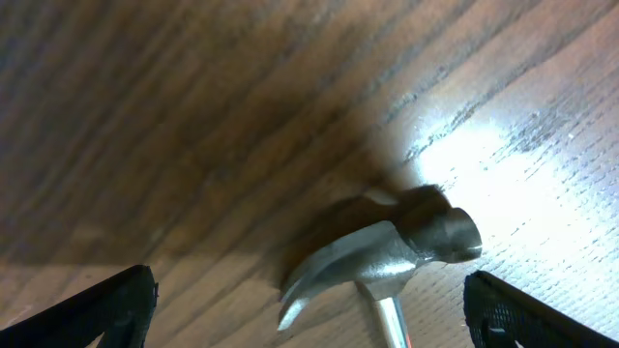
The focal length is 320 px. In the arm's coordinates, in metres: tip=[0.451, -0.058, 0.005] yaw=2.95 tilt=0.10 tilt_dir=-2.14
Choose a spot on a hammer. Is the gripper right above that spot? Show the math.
Hammer: pixel (374, 257)
Where the gripper would land: (307, 266)
Offset right in the image ≈ 0.021 m
Offset up in the image ≈ 0.007 m
Image right, in the arm's axes = (cos(yaw), sin(yaw)) = (cos(2.95), sin(2.95)) = (-0.982, 0.190)
Image up, in the arm's axes = (-sin(yaw), cos(yaw)) = (-0.190, -0.982)
Move = offset right × image right + offset up × image up = 0.021 × (-0.982, 0.190) + 0.007 × (-0.190, -0.982) = (-0.022, -0.003) m
Target = tip + move = (0.451, -0.058) + (-0.022, -0.003) = (0.429, -0.061) m
Length of the move = √((-0.022)² + (-0.003)²) = 0.022 m
Lined up (within 0.02 m)? 0.022 ≥ 0.02, so no
